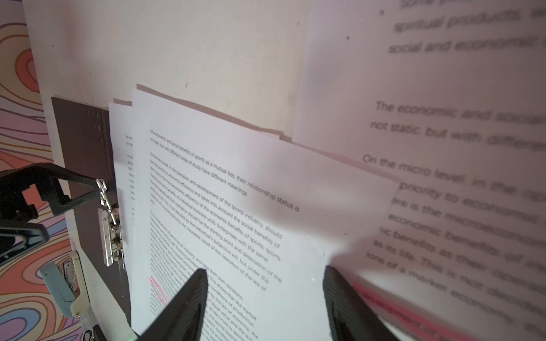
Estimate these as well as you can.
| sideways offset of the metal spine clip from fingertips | 18.6 cm to the left |
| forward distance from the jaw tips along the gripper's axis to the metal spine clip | 12.6 cm |
